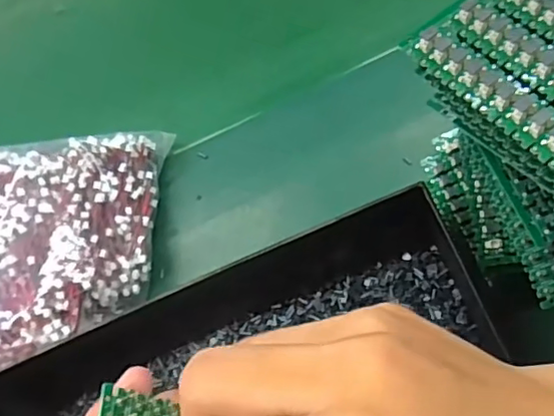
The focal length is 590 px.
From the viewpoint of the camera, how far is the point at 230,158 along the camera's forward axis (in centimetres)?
39.4

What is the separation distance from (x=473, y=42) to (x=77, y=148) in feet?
0.814

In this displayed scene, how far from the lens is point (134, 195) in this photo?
0.375 meters

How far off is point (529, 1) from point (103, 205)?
0.258 m

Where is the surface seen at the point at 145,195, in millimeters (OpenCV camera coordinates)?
(-75, -6, 380)

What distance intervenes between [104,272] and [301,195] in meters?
0.123

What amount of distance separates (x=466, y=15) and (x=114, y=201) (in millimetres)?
237

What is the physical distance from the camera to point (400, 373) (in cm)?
13.3

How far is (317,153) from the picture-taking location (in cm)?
38.6

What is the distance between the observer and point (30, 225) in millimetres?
350

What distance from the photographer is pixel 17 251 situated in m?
0.347

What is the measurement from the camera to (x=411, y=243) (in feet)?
1.030

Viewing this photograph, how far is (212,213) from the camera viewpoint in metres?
0.386

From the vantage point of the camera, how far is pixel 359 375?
0.434 ft

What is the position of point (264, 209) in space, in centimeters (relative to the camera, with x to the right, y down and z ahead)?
(-0.4, 0.2, 38.2)

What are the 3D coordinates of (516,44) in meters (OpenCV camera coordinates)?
(0.080, -0.054, 0.187)

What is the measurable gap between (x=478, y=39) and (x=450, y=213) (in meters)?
0.129
